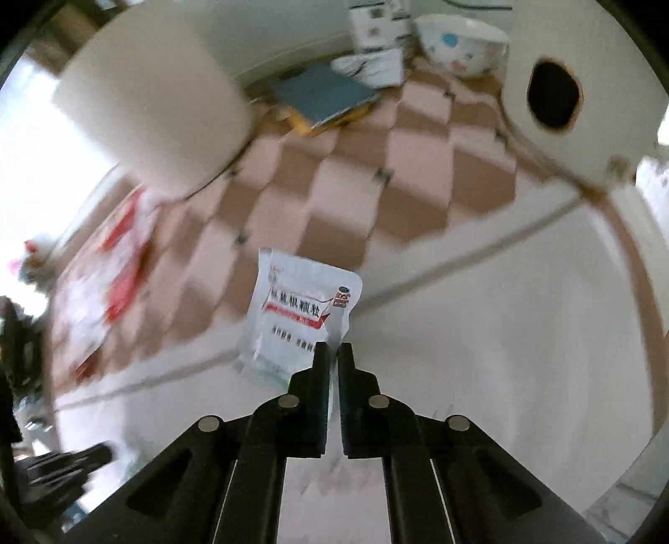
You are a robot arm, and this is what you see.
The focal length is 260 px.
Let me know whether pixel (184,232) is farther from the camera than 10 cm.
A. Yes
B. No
A
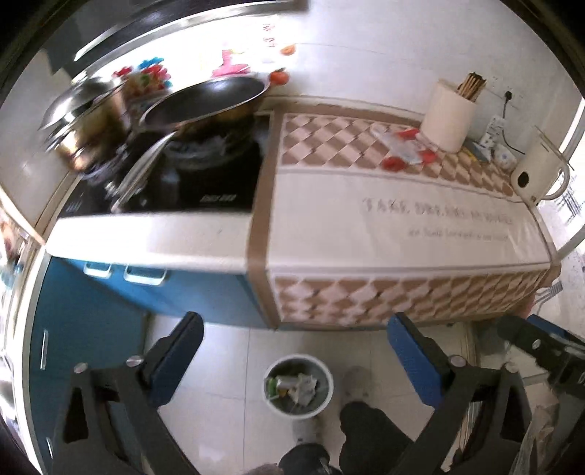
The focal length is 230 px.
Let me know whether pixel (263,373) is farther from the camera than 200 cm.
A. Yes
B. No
B
